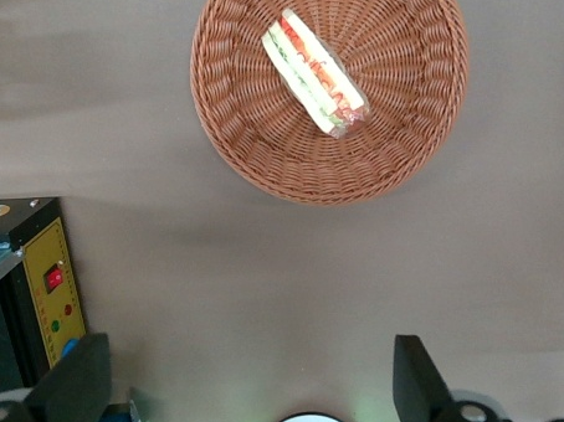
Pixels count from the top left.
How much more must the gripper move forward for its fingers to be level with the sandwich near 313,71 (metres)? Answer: 0.329m
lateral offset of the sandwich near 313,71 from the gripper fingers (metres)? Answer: 0.035m to the right
